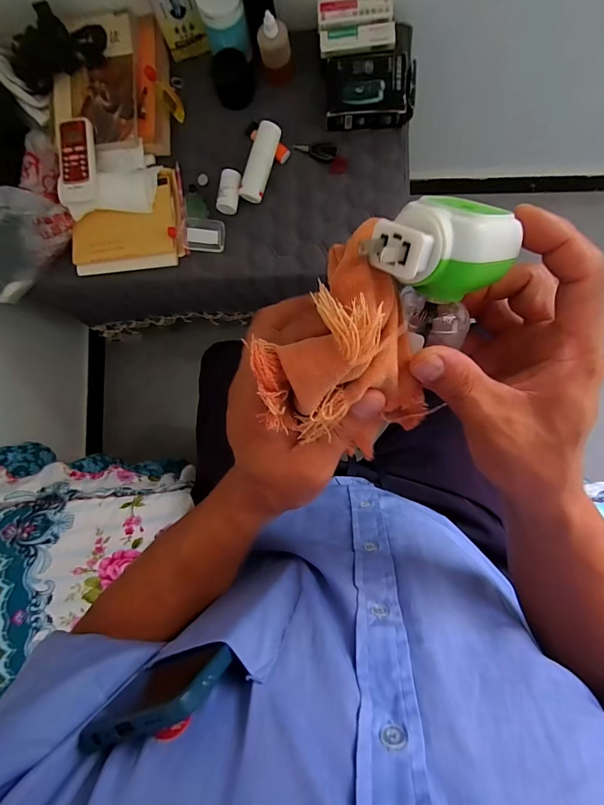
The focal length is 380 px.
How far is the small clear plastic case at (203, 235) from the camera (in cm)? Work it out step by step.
Edges: (186, 235), (225, 235)
Actual size across the view ~ 6.6 cm
Size in the image = 225 - 186 = 39 px
Depth = focal length * actual size / size in the image = 380 * 6.6 / 39 = 64.3 cm
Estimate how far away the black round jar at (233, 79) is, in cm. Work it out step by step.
Edges: (225, 48), (241, 110)
Actual size across the view ~ 10.4 cm
Size in the image = sqrt((241 - 225)**2 + (110 - 48)**2) = 64 px
Depth = focal length * actual size / size in the image = 380 * 10.4 / 64 = 61.8 cm
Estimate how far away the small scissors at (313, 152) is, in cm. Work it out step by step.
Edges: (293, 149), (337, 149)
Actual size across the view ~ 7.3 cm
Size in the image = 337 - 293 = 44 px
Depth = focal length * actual size / size in the image = 380 * 7.3 / 44 = 63.0 cm
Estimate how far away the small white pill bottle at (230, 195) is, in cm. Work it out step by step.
Edges: (232, 168), (225, 215)
Actual size across the view ~ 7.8 cm
Size in the image = sqrt((232 - 225)**2 + (215 - 168)**2) = 48 px
Depth = focal length * actual size / size in the image = 380 * 7.8 / 48 = 61.8 cm
